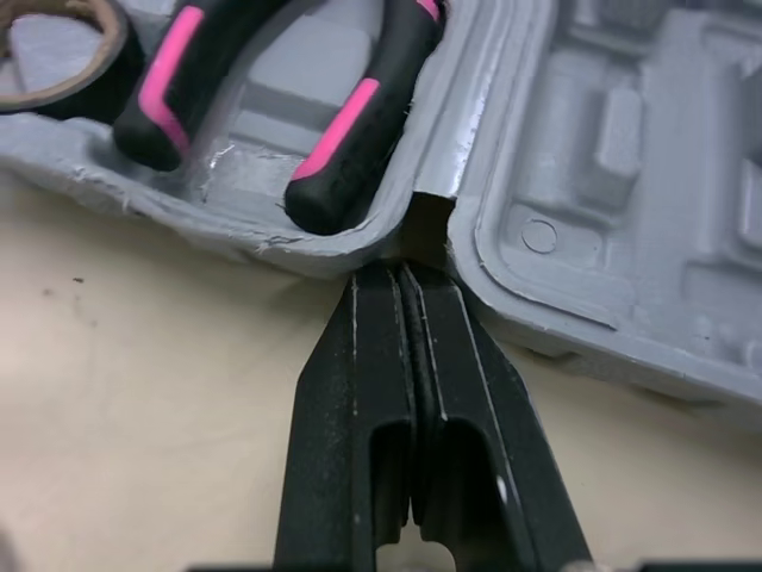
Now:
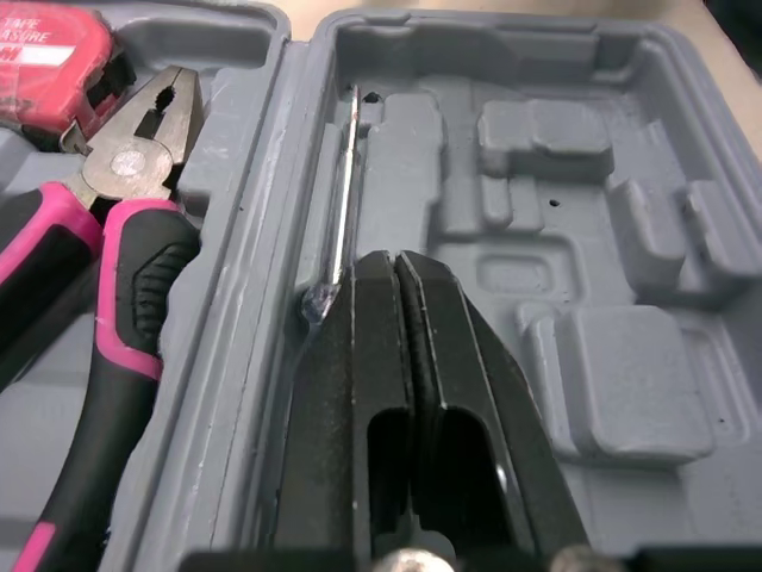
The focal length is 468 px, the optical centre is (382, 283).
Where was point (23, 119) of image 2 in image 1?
out of view
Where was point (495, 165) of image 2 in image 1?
out of view
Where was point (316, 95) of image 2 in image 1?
out of view
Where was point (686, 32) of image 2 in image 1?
out of view
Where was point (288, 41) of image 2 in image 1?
out of view
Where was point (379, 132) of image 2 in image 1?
out of view
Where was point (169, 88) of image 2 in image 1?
out of view
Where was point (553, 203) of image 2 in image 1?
out of view
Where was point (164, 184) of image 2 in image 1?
out of view
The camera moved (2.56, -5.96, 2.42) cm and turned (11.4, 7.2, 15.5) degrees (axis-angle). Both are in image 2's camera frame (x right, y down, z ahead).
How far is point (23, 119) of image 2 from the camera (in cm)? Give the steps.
In image 1: out of view, so can't triangulate
Depth by eye ~ 12.8 cm
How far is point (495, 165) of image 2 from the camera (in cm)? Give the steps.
In image 1: out of view, so can't triangulate
Depth by eye ~ 12.5 cm
